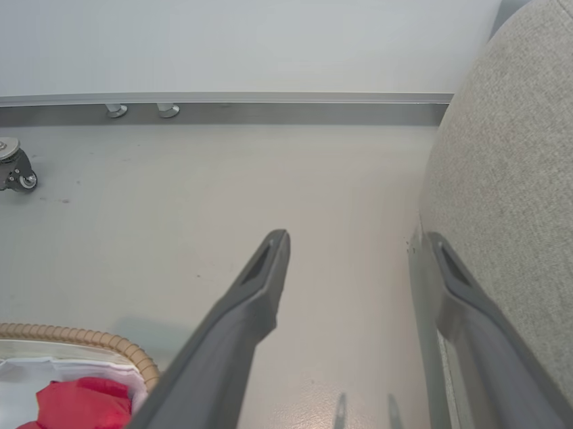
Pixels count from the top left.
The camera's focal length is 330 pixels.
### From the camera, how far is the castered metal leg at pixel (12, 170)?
approx. 555 millimetres

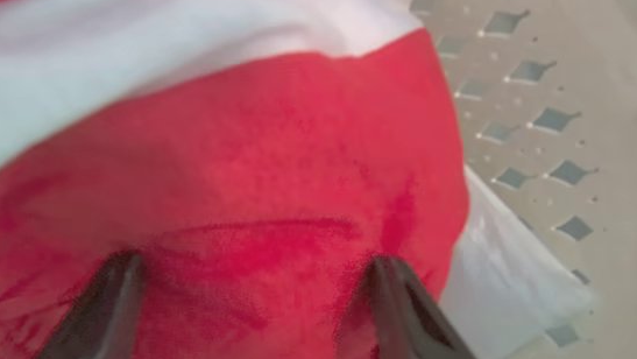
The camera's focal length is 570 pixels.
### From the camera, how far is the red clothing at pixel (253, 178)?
approx. 94 millimetres

